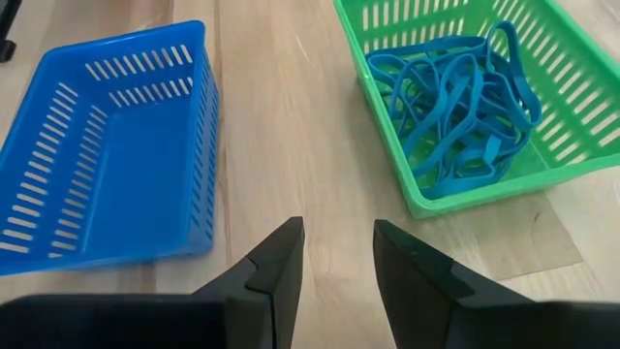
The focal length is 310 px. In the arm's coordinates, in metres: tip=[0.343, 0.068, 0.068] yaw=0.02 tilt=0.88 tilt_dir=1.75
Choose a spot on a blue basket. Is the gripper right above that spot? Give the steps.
Blue basket: pixel (58, 194)
Spot straight below the gripper: (355, 271)
Gap right in the image ≈ -0.179 m
Gap up in the image ≈ 0.046 m
Image right, in the arm's axes = (cos(yaw), sin(yaw)) = (cos(0.02), sin(0.02)) = (1.000, 0.020)
Image up, in the arm's axes = (-sin(yaw), cos(yaw)) = (-0.020, 1.000)
Move = gap right × image right + gap up × image up = -0.179 × (1.000, 0.020) + 0.046 × (-0.020, 1.000) = (-0.180, 0.042) m
New position = tip + move = (0.343, 0.068) + (-0.180, 0.042) = (0.163, 0.110) m
Distance to move = √((-0.180)² + 0.042²) = 0.185 m
Lined up (within 0.02 m)? 0.185 ≥ 0.02, so no
